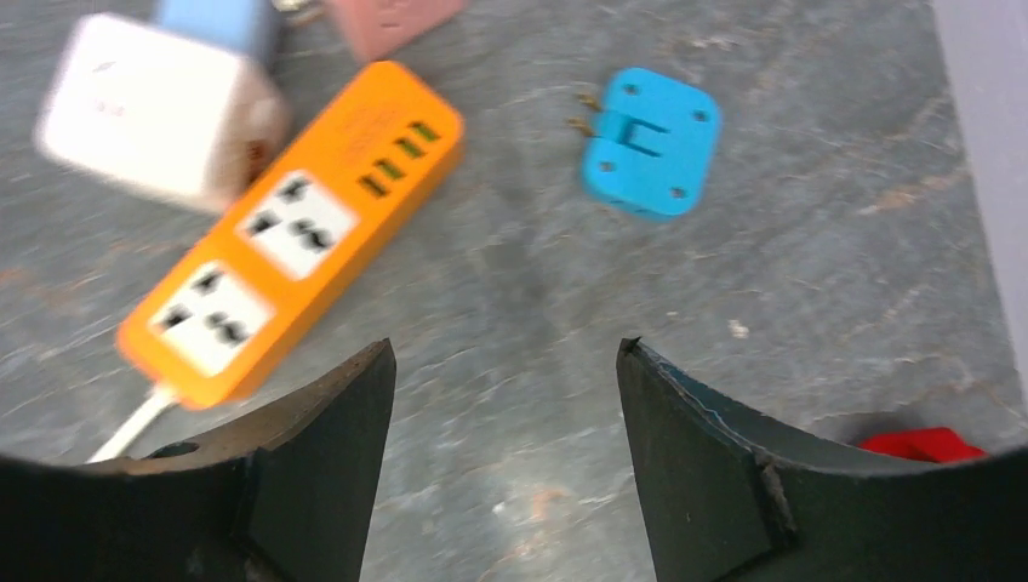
Dragging the orange power strip to the left in the image: toward the centre or away from the centre? Format: JSON
=> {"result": "away from the centre"}
If I push the orange power strip from its right side, will it move away from the centre or toward the centre of the photo? Format: JSON
=> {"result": "away from the centre"}
